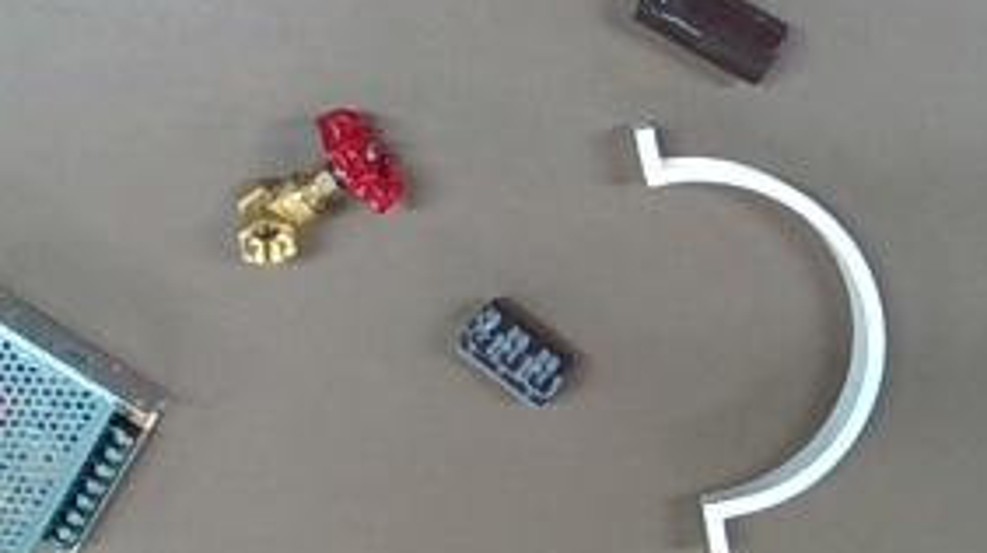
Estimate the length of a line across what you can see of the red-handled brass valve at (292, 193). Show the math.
True size ~ 7.3 cm
Edge pixels: (240, 219), (382, 150)
Size in pixels = sqrt((382 - 240)**2 + (219 - 150)**2) = 158 px
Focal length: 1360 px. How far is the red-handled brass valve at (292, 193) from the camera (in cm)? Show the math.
Distance from the camera = focal length * true size / size in pixels = 1360 * 7.3 / 158 = 62.8 cm
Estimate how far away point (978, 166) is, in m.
0.603
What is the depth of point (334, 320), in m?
0.639
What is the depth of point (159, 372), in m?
0.650
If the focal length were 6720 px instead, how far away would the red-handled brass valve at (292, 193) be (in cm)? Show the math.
Distance from the camera = focal length * true size / size in pixels = 6720 * 7.3 / 158 = 310.5 cm
